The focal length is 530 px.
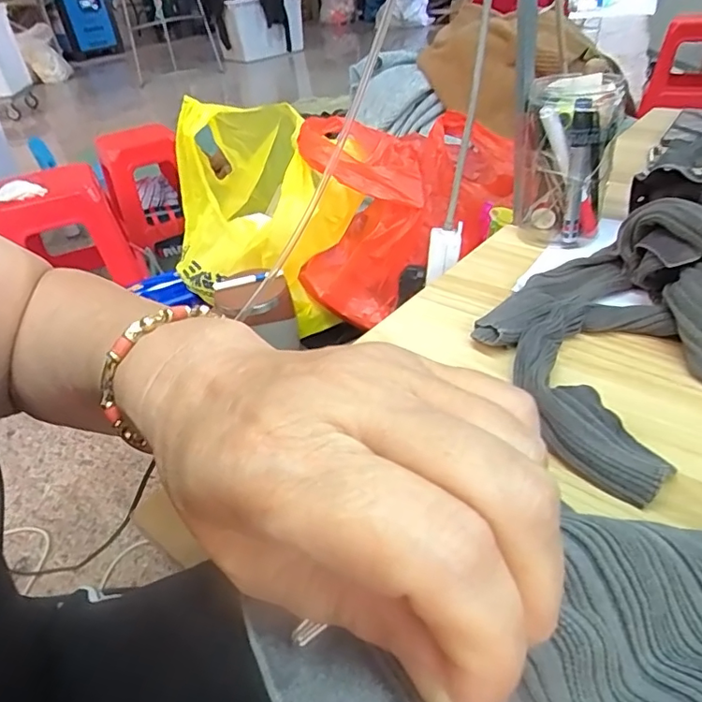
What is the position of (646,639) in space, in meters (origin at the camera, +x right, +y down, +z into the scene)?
(0.092, 0.090, 0.165)

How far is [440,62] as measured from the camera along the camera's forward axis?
2.891 ft

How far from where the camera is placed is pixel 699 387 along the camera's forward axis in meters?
0.376

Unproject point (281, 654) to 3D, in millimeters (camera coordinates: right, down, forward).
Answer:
(-17, 74, 130)

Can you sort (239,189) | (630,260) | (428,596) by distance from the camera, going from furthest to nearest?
(239,189) → (630,260) → (428,596)

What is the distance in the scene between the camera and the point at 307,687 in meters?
0.120

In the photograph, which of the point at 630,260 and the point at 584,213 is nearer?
the point at 630,260

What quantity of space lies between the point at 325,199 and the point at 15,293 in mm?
434

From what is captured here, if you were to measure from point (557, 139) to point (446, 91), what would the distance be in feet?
1.574

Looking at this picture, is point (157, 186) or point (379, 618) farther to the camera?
point (157, 186)

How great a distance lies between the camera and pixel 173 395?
0.165 meters

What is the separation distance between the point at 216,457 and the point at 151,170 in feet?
7.325

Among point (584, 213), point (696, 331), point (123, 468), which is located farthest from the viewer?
point (123, 468)

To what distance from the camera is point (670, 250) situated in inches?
16.94

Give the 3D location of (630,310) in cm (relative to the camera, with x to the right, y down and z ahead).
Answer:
(22.2, -3.2, 42.1)

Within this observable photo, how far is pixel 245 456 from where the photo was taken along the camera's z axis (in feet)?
0.359

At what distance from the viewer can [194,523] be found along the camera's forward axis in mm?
135

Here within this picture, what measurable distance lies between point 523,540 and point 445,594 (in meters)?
0.019

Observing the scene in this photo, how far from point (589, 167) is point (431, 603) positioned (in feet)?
1.700

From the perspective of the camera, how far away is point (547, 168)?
51.9 centimetres

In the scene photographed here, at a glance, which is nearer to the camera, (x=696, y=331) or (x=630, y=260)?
(x=696, y=331)

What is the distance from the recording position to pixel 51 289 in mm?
281

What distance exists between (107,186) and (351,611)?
86.33 inches
